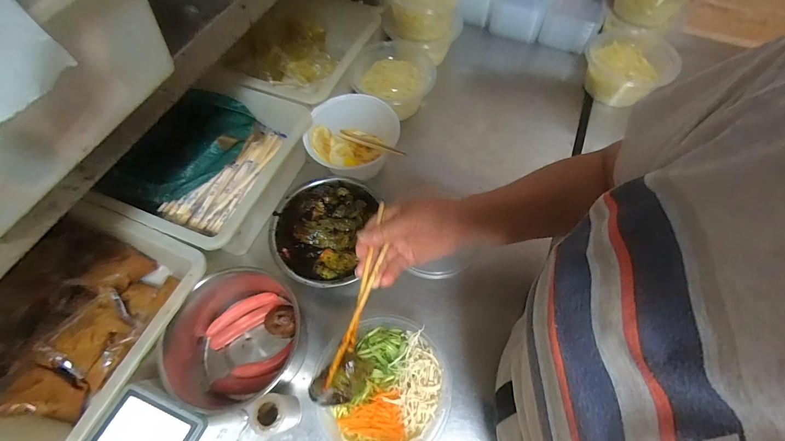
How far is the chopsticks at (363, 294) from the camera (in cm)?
34.8
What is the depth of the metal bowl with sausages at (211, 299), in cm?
47.7
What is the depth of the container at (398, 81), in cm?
70.4
